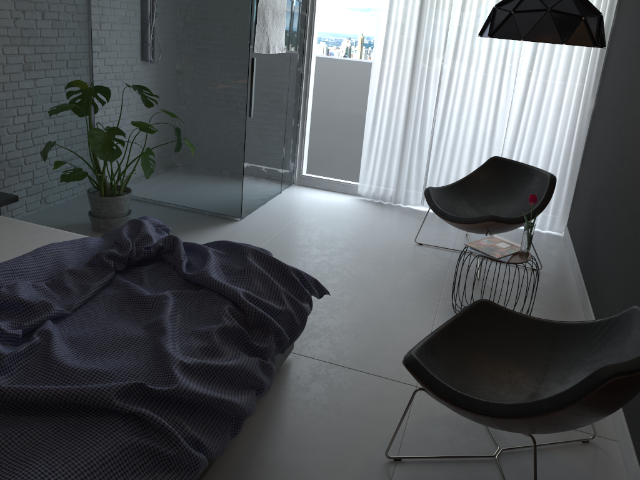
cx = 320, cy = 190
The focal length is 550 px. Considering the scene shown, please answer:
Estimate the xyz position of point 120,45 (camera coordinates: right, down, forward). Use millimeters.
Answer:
(-1569, -1146, 4352)

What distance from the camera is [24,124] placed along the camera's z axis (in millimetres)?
3957

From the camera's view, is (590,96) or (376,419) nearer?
(376,419)

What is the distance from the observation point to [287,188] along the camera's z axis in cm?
533

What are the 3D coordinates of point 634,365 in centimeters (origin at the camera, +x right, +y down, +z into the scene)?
(93, 52, 163)

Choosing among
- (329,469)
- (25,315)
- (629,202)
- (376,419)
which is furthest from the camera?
(629,202)

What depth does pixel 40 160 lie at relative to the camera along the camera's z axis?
4.15m

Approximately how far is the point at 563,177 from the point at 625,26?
131 centimetres

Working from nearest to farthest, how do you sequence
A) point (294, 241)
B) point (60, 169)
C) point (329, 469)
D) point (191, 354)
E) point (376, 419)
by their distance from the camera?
point (191, 354), point (329, 469), point (376, 419), point (294, 241), point (60, 169)

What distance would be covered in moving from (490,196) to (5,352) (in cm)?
346

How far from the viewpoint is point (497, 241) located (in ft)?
10.5

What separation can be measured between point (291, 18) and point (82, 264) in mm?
3087

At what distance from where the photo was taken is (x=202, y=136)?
14.2 ft

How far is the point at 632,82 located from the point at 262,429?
2.84m

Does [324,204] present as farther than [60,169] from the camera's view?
Yes

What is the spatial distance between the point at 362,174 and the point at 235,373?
3.57m

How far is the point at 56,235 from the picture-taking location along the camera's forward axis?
9.04 feet

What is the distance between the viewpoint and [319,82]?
5.22m

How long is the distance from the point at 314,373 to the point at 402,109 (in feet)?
9.63

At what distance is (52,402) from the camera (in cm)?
150

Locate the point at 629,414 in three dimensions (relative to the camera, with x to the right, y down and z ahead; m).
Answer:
(1.27, 0.92, 2.27)

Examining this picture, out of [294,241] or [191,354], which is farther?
[294,241]

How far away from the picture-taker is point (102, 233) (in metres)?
3.93
